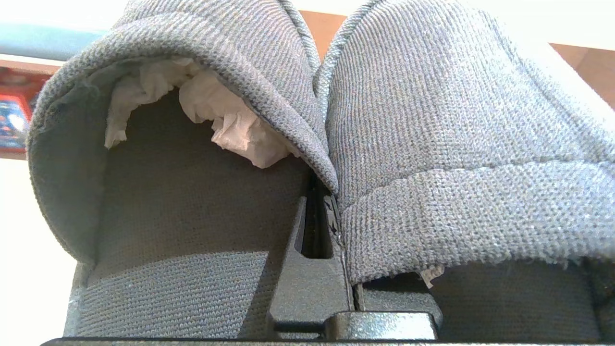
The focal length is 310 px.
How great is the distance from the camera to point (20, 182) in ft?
2.931

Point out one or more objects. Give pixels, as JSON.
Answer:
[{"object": "slippers", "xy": [432, 158]}]

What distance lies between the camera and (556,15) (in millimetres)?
616

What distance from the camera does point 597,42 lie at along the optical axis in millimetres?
633
